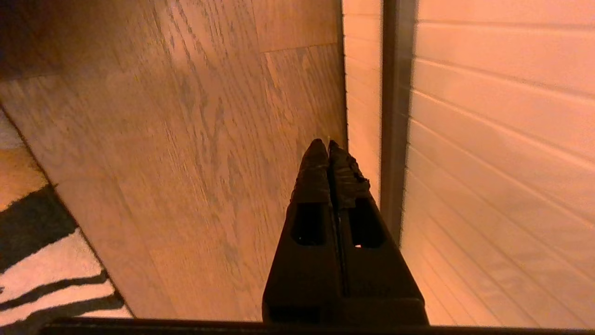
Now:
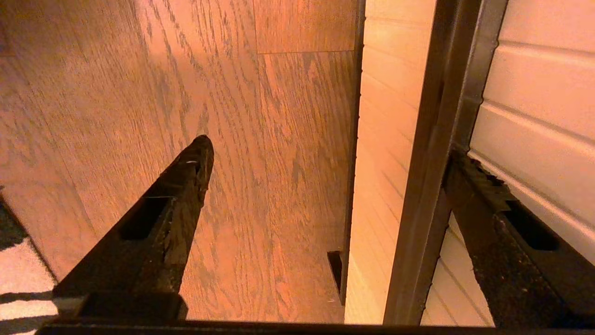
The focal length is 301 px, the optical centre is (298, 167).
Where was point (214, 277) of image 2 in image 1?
[237, 252]
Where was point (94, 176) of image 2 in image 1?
[131, 168]
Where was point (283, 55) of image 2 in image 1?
[280, 52]
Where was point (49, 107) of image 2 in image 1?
[93, 113]
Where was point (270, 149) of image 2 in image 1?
[276, 132]
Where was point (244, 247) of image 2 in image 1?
[261, 221]
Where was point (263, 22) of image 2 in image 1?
[262, 26]
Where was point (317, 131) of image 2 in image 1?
[314, 113]
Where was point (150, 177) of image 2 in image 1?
[178, 165]
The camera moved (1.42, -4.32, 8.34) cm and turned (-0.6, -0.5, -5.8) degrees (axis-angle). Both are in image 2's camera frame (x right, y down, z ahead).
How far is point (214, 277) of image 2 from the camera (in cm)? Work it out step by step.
In image 1: (237, 252)
Lens distortion: small
Without the rotation = (237, 252) rotated by (0.6, 0.5, 5.8) degrees = (232, 242)
Shift in y = 242 − 277 = -35 px
Pixels from centre = 242 − 167 = 75 px
Depth = (focal length × move down − pixels from centre × move ahead) / shift = (301 × (-4.32) − 75 × 8.34) / (-35) = (-1300.32 − 625.5) / (-35) = -1925.82 / (-35) = 55.0 cm
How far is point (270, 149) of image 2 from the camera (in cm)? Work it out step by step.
In image 1: (276, 132)
Lens distortion: small
Without the rotation = (276, 132) rotated by (0.6, 0.5, 5.8) degrees = (282, 127)
Shift in y = 127 − 149 = -22 px
Pixels from centre = 127 − 167 = -40 px
Depth = (focal length × move down − pixels from centre × move ahead) / shift = (301 × (-4.32) − (-40) × 8.34) / (-22) = (-1300.32 − (-333.6)) / (-22) = -966.72 / (-22) = 43.9 cm
